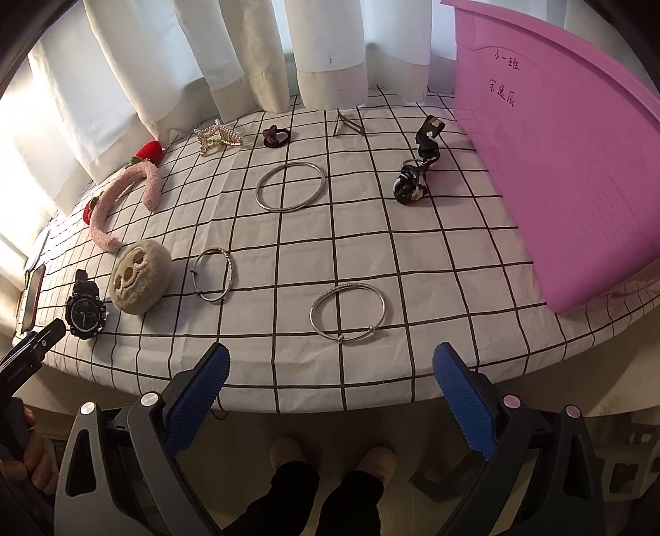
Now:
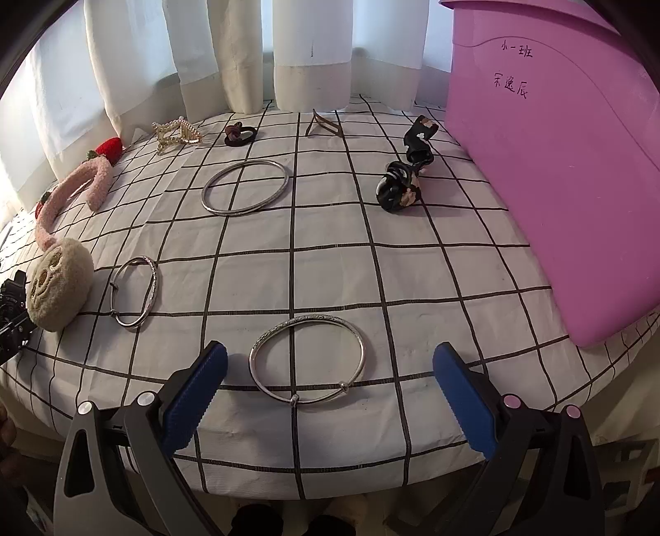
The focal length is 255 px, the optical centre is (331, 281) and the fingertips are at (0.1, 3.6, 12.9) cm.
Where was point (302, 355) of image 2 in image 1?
[344, 310]
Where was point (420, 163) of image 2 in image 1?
[428, 161]
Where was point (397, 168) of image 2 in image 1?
[408, 170]
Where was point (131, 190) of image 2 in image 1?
[186, 191]
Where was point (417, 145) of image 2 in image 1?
[426, 143]
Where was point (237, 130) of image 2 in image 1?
[273, 133]
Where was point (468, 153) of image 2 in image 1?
[473, 144]
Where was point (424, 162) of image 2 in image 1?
[432, 160]
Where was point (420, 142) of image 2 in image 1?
[429, 141]
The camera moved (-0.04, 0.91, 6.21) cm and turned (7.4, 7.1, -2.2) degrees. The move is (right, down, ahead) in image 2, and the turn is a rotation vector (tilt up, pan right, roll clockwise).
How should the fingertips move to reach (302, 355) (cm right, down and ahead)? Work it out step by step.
Same point in image 1: (344, 310)
Lens distortion: too large to triangulate
Depth by eye ~ 11.3 cm
Right of the camera ~ -1.4 cm
Down from the camera ~ 3.4 cm
From the fingertips = (right, down, depth) - fingertips = (-1.4, 3.4, 11.3) - (0.1, 3.6, 12.9) = (-1.5, -0.2, -1.6) cm
Between the fingers? yes
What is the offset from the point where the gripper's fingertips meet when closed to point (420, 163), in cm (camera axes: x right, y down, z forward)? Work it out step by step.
Same point in image 1: (428, 161)
Lens distortion: significant, but it mostly cancels in the depth
With the camera's turn undone = (428, 161) rotated by (-7.4, -7.1, 2.2) degrees = (393, 206)
Shift in y = 206 - 163 = 43 px
Pixels from centre = 206 - 281 = -75 px
Depth = (focal length * move down - pixels from centre * move ahead) / shift = (255 * 0.91 - (-75) * 6.21) / 43 = (232.05 - (-465.75)) / 43 = 697.8 / 43 = 16.2 cm
Right of the camera ~ 6.4 cm
Down from the camera ~ -8.5 cm
From the fingertips = (right, down, depth) - fingertips = (6.4, -8.5, 16.2) - (0.1, 3.6, 12.9) = (6.3, -12.1, 3.3) cm
Between the fingers? no
